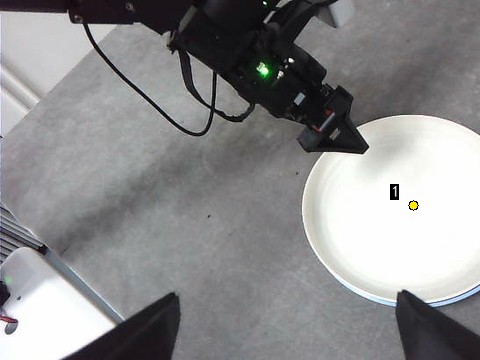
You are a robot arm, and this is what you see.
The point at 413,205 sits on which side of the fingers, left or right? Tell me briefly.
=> For the point at 413,205, it's right.
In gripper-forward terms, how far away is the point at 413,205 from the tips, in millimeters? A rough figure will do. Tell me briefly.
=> 281 mm or so.
